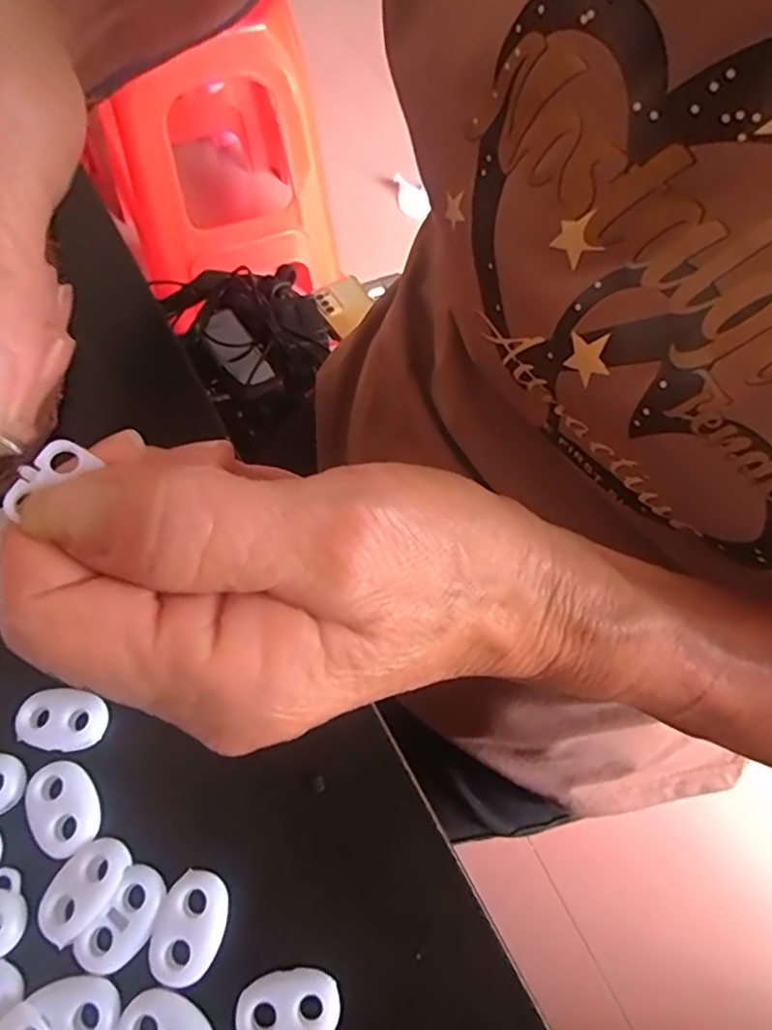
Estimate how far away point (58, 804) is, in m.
0.152
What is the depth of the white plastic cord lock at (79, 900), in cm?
14.7
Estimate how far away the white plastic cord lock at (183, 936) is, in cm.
14.5
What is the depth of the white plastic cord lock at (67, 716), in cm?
16.4
